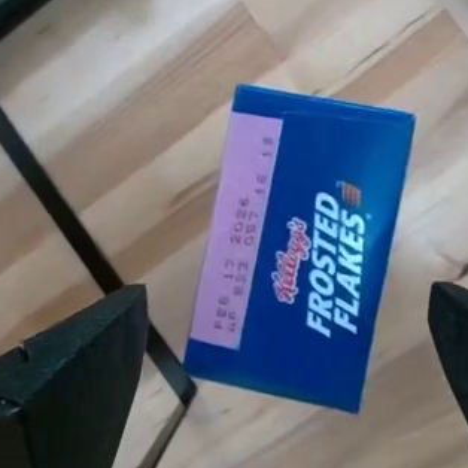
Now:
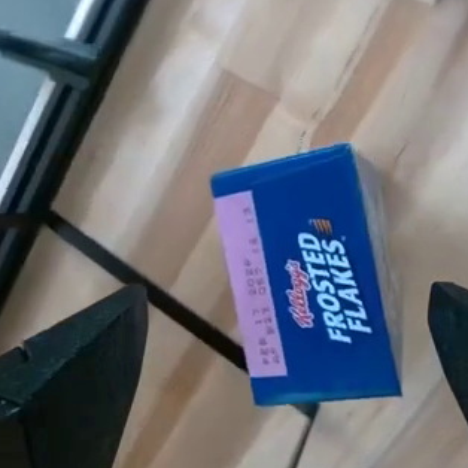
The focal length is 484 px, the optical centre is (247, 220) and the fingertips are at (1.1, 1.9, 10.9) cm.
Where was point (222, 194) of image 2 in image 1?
[244, 111]
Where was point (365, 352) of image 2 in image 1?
[340, 353]
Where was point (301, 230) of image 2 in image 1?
[323, 188]
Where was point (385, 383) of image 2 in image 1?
[345, 395]
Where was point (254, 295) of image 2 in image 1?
[235, 243]
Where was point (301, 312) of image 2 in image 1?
[286, 282]
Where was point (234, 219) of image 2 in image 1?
[248, 146]
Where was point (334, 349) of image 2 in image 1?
[306, 338]
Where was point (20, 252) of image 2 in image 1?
out of view
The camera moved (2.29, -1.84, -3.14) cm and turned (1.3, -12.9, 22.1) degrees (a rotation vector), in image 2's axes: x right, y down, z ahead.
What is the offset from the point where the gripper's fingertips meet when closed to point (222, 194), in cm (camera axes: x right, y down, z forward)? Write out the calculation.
In image 1: (244, 111)
Lens distortion: small
Without the rotation = (244, 111) rotated by (-1.3, 12.9, -22.1) degrees = (312, 109)
Shift in x = 312 - 222 = 90 px
Pixels from centre = 312 - 247 = 65 px
Depth = (focal length * move right - pixels from centre * move ahead) / shift = (484 * 2.29 - 65 * (-3.14)) / 90 = (1108.36 - (-204.1)) / 90 = 1312.46 / 90 = 14.6 cm
Right of the camera = (x - centre x) * depth / focal length = (222 - 247) * 14.6 / 484 = -0.8 cm
Down from the camera = (y - centre y) * depth / focal length = (194 - 220) * 14.6 / 484 = -0.8 cm
Offset = (right, down, depth) - fingertips = (-0.8, -0.8, 14.6) - (1.1, 1.9, 10.9) = (-1.9, -2.7, 3.7) cm
Would the fingertips close on that exact spot? no
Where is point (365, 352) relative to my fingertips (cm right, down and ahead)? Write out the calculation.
In image 1: (340, 353)
Lens distortion: small
Without the rotation = (340, 353) rotated by (-1.3, 12.9, -22.1) degrees = (510, 305)
Shift in x = 510 - 365 = 145 px
Pixels from centre = 510 - 247 = 263 px
Depth = (focal length * move right - pixels from centre * move ahead) / shift = (484 * 2.29 - 263 * (-3.14)) / 145 = (1108.36 - (-825.82)) / 145 = 1934.18 / 145 = 13.3 cm
Right of the camera = (x - centre x) * depth / focal length = (365 - 247) * 13.3 / 484 = 3.2 cm
Down from the camera = (y - centre y) * depth / focal length = (352 - 220) * 13.3 / 484 = 3.6 cm
Offset = (right, down, depth) - fingertips = (3.2, 3.6, 13.3) - (1.1, 1.9, 10.9) = (2.1, 1.7, 2.4) cm
Would the fingertips close on that exact spot? no
